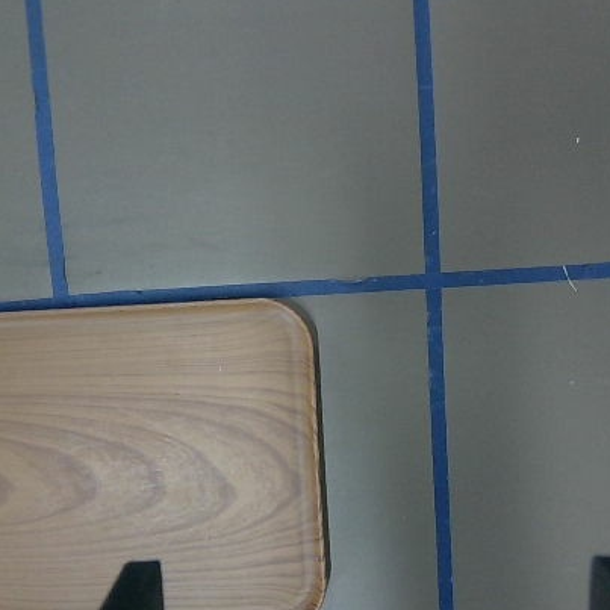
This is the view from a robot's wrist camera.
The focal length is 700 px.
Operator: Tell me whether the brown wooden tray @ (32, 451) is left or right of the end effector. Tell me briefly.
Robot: Left!
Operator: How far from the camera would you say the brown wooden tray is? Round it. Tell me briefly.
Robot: Looks like 18 inches.
